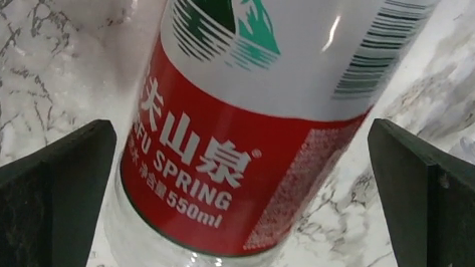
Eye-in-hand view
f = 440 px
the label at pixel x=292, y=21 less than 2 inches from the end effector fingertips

nope

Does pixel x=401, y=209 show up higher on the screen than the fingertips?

nope

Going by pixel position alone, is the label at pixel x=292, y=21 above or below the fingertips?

above

